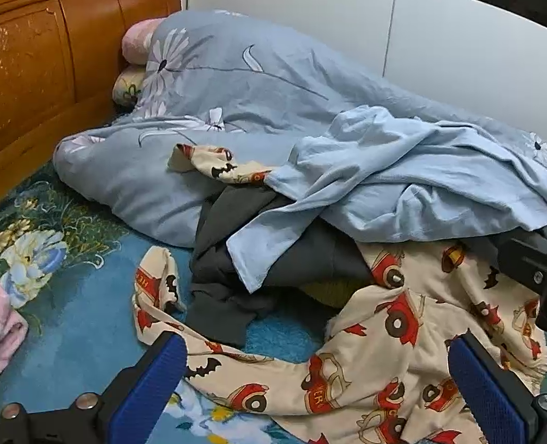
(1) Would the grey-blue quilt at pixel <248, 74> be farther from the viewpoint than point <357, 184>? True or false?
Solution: True
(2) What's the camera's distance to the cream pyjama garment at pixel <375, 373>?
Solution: 10.4 inches or so.
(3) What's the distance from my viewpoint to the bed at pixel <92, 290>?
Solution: It's about 17.1 inches away.
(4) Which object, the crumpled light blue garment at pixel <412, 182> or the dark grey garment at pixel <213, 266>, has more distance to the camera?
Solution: The dark grey garment lies farther out.
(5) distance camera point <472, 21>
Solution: It's about 40.1 inches away.
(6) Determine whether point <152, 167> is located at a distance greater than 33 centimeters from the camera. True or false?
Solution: True
